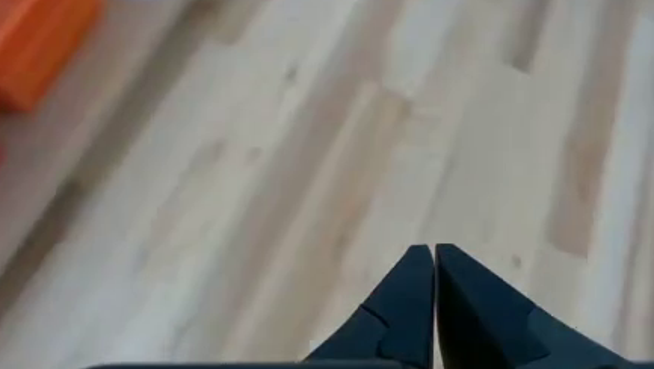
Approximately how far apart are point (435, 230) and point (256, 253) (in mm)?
134

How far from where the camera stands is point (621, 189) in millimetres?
402

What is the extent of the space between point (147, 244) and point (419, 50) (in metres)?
0.274

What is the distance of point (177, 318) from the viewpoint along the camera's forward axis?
32.9 centimetres

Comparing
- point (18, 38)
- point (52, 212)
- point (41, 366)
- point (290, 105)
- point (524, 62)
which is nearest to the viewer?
point (18, 38)

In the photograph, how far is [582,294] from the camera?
36.2cm

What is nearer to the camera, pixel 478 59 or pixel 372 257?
pixel 372 257

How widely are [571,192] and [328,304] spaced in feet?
0.744

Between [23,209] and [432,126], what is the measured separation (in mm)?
289

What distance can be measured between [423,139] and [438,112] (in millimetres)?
32

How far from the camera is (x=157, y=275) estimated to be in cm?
33.8

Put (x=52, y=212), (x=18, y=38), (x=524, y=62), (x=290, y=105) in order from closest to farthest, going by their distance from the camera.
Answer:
(x=18, y=38) → (x=52, y=212) → (x=290, y=105) → (x=524, y=62)

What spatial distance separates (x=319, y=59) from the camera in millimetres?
418

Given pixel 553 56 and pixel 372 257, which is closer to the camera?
pixel 372 257

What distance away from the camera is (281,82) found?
405mm

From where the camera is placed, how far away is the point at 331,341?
66 millimetres

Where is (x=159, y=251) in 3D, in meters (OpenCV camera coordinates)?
(-0.111, 0.045, 0.344)

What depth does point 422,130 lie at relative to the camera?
0.402 metres

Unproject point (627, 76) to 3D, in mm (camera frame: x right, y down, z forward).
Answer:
(299, -108, 452)

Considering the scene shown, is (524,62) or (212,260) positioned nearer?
(212,260)

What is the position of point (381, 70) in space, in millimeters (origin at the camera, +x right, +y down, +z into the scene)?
(48, -99, 421)

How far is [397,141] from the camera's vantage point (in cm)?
39.6

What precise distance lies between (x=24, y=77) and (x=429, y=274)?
298 millimetres
